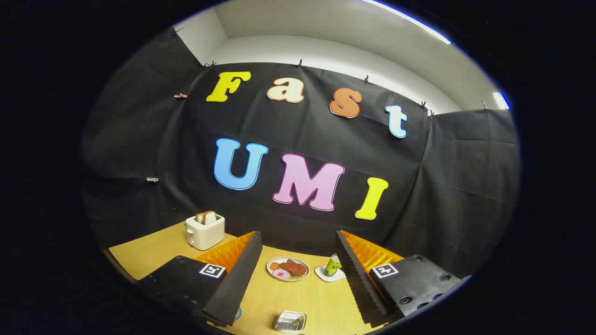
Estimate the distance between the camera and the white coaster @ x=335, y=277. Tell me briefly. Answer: The scene depth at the white coaster @ x=335, y=277 is 54.4 centimeters.
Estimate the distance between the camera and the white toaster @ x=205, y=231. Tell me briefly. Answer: The scene depth at the white toaster @ x=205, y=231 is 56.7 centimeters.
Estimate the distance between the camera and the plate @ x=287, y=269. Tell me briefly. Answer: The scene depth at the plate @ x=287, y=269 is 56.7 centimeters.
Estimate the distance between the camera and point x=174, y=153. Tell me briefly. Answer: The scene depth at point x=174, y=153 is 83.1 centimeters.
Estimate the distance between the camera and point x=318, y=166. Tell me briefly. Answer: The scene depth at point x=318, y=166 is 85.2 centimeters.
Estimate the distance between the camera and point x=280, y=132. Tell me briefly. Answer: The scene depth at point x=280, y=132 is 84.6 centimeters.
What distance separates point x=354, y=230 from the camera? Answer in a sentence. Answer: The distance between the camera and point x=354, y=230 comes out to 86.7 centimeters.
